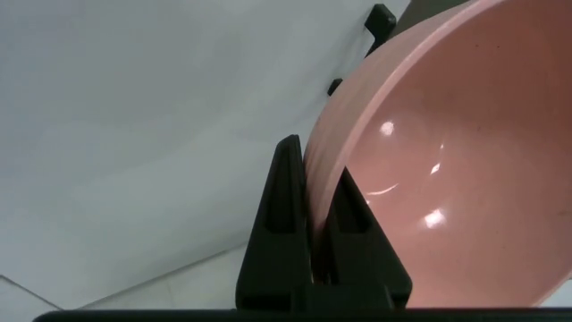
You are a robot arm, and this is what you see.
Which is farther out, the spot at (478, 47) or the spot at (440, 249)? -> spot at (440, 249)
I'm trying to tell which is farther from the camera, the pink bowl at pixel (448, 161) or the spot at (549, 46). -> pink bowl at pixel (448, 161)
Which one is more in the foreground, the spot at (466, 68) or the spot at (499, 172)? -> spot at (466, 68)
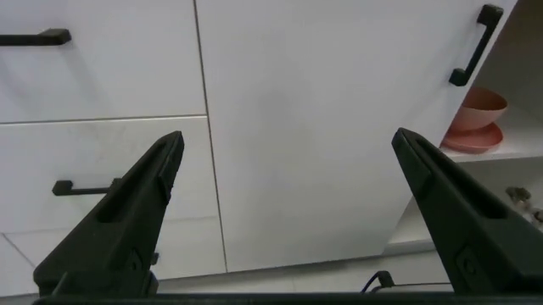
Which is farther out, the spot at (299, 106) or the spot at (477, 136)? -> spot at (477, 136)
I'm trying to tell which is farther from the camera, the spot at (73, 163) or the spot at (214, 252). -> spot at (214, 252)
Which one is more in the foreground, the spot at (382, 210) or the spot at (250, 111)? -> spot at (250, 111)
